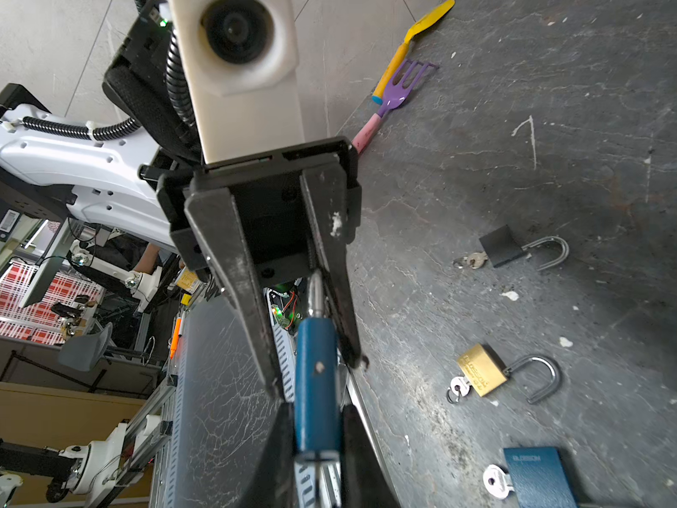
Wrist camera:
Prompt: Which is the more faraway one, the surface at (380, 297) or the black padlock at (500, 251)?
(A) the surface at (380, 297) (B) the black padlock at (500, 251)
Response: A

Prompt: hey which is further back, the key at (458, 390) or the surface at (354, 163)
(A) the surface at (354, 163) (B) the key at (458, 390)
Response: B

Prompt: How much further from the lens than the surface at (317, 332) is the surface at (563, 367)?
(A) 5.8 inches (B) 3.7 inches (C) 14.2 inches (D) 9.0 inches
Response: A

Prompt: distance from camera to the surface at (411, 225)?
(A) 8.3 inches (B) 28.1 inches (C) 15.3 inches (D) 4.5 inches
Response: C

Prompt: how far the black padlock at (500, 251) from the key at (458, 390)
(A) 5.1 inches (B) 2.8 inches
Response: A

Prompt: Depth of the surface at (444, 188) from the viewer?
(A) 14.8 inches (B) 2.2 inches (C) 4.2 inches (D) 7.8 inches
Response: A

